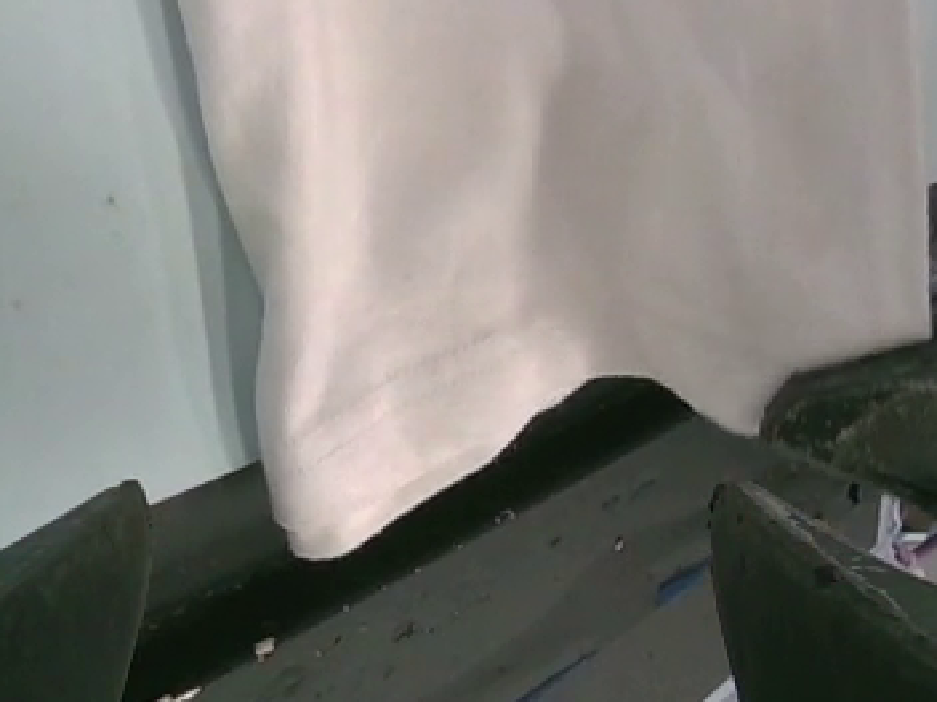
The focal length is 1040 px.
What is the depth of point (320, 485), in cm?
20.2
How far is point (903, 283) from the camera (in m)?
0.172
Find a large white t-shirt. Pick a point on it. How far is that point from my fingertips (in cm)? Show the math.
Where the fingertips would meet: at (421, 509), depth ≈ 14.9 cm
Large white t-shirt: at (547, 25), depth ≈ 21.2 cm
Forward = object depth − fingertip depth = 21.2 − 14.9 = 6.3 cm
Right of the fingertips ≈ 2.5 cm
Down from the fingertips ≈ -9.1 cm
Straight-line distance = √(forward² + right² + down²) = √(6.3² + 2.5² + (-9.1)²) = 11.3 cm
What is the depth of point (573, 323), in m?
0.226
